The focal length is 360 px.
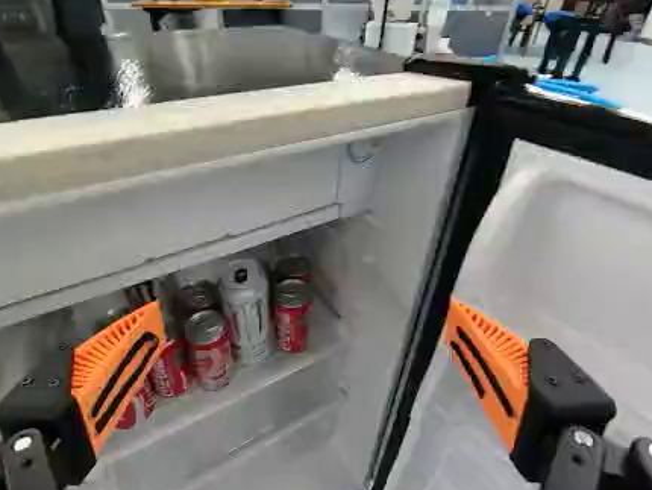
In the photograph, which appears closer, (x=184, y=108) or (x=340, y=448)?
(x=184, y=108)

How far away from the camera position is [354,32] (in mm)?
2911

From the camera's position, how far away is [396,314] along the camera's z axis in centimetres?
46.2

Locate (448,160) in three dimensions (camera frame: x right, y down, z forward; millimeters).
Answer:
(105, -74, 317)

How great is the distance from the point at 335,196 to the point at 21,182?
0.29 meters

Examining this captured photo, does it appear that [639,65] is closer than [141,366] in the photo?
No

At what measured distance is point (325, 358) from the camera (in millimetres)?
560

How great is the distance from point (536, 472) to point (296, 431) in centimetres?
60.1

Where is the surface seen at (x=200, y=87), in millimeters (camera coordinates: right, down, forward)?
(-82, -103, 228)

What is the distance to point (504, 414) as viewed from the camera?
13.4cm

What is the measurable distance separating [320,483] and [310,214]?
60.7 cm

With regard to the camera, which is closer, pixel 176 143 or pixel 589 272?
pixel 176 143

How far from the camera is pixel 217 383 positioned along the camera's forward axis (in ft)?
1.56

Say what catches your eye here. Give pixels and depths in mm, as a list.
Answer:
- small fridge (123, 161): 165 mm
- silver-white can (246, 310): 454 mm
- shelf (260, 384): 494 mm

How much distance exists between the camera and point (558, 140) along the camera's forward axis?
0.825 feet

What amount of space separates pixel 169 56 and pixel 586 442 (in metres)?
0.36

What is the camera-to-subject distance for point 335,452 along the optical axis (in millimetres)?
759

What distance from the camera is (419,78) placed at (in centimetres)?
27.3
